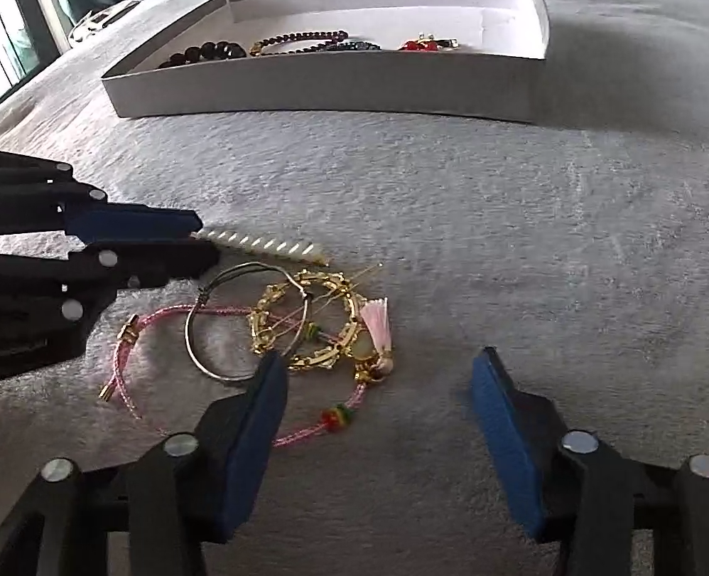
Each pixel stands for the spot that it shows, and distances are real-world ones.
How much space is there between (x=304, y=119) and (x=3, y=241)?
208 mm

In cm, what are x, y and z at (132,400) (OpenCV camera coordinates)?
(-7.6, 3.9, 13.3)

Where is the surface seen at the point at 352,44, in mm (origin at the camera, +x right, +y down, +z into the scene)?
(-3, -168, 271)

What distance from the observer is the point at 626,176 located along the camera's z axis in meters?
0.166

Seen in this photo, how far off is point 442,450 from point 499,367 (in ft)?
0.093

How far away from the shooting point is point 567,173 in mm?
172

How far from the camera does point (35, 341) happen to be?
0.318 ft

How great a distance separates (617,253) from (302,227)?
0.406 ft

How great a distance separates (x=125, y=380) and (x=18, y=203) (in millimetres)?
82

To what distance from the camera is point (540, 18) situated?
8.49 inches

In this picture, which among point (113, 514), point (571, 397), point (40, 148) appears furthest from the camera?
point (40, 148)

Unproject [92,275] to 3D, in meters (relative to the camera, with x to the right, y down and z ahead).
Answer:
(-0.083, -0.002, 0.121)

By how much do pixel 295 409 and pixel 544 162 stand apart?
0.148 m

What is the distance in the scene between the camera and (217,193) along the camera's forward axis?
0.648 feet

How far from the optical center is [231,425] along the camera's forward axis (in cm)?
8.3

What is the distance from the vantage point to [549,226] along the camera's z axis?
0.511 ft

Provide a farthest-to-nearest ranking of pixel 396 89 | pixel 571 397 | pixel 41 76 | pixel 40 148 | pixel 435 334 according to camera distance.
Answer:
pixel 41 76, pixel 40 148, pixel 396 89, pixel 435 334, pixel 571 397

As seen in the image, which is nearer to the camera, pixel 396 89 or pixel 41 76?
pixel 396 89

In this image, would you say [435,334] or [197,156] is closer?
[435,334]

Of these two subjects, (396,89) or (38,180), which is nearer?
(38,180)

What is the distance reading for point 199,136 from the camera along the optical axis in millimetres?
235

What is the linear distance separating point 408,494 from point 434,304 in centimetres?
6.3

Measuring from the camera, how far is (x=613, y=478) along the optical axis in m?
0.062
